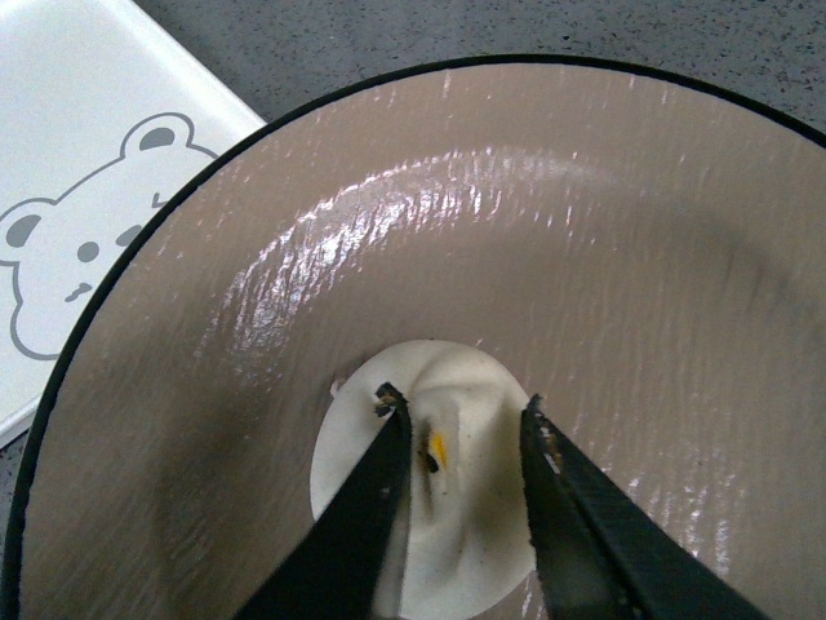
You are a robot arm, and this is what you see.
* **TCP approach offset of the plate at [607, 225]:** 63 millimetres.
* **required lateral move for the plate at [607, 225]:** Right.
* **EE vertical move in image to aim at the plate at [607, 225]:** Up.
